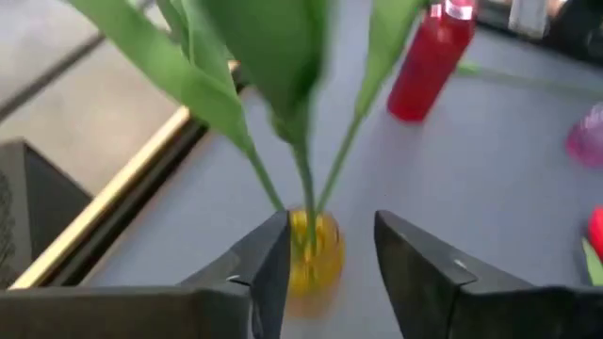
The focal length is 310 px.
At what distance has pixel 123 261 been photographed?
26.0cm

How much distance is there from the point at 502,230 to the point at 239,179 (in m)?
0.267

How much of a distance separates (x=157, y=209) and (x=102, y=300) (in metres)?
0.276

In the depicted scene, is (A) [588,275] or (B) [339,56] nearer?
(A) [588,275]

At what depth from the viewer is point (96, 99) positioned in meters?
1.379

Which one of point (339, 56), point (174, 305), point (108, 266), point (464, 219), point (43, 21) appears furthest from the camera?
point (43, 21)

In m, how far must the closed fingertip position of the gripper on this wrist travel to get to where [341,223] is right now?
0.187

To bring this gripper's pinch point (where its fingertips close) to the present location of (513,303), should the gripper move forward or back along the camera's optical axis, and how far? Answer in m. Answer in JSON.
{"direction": "back", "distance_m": 0.066}

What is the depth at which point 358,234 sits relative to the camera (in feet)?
0.945

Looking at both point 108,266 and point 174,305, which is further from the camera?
point 108,266

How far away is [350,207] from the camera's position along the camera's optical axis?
30.1 centimetres

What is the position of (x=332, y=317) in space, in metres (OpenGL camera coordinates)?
(0.023, -0.120, -0.250)

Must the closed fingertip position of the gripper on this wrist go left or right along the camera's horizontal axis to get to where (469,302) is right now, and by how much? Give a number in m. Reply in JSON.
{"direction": "right", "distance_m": 0.019}

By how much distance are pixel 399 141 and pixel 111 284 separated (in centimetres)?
31.2

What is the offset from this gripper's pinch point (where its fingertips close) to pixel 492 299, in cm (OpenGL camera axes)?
(2.0, -0.1, 6.1)

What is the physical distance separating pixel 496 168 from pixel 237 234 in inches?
11.32

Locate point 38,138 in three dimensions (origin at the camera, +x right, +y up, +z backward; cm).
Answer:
(-110.9, 14.0, -125.6)

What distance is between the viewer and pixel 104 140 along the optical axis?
1276 millimetres

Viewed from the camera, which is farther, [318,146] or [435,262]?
[318,146]

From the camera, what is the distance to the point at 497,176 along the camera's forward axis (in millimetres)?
333

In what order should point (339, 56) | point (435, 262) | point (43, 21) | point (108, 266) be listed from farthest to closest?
1. point (43, 21)
2. point (339, 56)
3. point (108, 266)
4. point (435, 262)

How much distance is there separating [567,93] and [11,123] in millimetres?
1825

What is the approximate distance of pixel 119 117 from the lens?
1.338 meters

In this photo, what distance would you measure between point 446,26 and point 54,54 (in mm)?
1894

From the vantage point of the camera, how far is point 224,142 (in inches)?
12.95

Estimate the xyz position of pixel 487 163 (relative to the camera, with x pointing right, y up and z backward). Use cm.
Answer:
(20.6, 1.0, -34.1)

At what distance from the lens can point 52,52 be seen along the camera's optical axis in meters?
1.500
